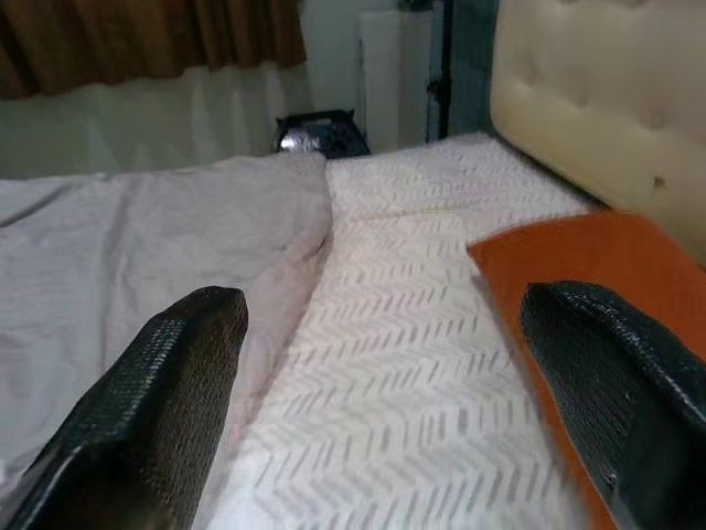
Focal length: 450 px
Pixel <14, 236> or pixel <426, 410>, which one's closer?
Answer:
pixel <426, 410>
Pixel <473, 495> or pixel <86, 178>, which one's closer?
Answer:
pixel <473, 495>
Pixel <125, 383> or pixel <284, 197>, which one's closer?
Answer:
pixel <125, 383>
I need the actual distance from pixel <216, 381> to pixel <86, 178>, not the on-screen one. [cm] A rough figure will do.
Answer:
approx 113 cm
Calculate the distance from pixel <284, 197> to pixel <125, 383>. [cm] A rough figure will do.
Answer:
Roughly 81 cm in a straight line.
Let me know the depth of pixel <216, 381>. [cm] A rough figure will do.
Answer:
Depth: 8 cm.
How far would I have to move to get from pixel <426, 410> to pixel <14, 236> in a straight line, in cm? A rough figure will do.
Answer:
approx 84 cm
